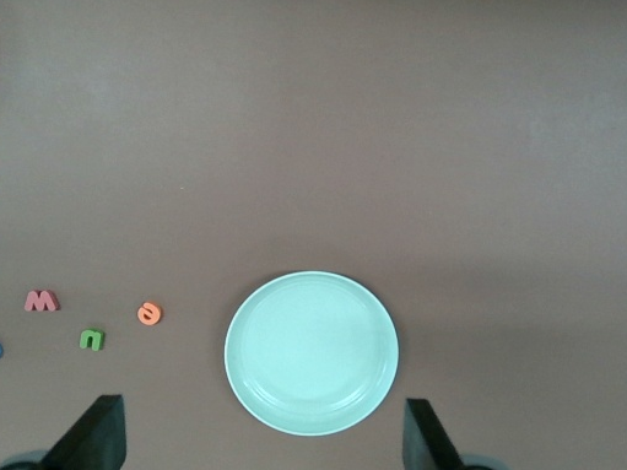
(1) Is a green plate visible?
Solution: Yes
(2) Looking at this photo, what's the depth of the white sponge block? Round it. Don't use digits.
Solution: No white sponge block in this image
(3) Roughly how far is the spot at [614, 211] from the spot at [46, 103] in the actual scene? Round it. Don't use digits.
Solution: Sixty-six centimetres
